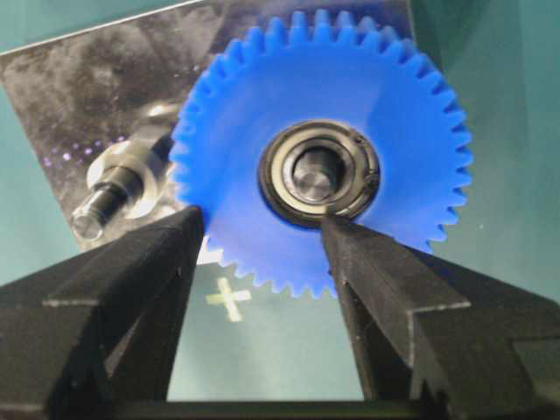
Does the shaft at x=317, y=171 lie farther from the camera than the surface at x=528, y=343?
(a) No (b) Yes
(b)
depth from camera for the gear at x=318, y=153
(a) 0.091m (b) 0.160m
(b)
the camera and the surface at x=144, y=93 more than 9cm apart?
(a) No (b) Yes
(b)
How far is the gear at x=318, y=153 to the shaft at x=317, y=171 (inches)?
0.2in
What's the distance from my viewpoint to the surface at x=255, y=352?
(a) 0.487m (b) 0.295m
(b)
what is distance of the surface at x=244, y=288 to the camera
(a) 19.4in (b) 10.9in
(b)
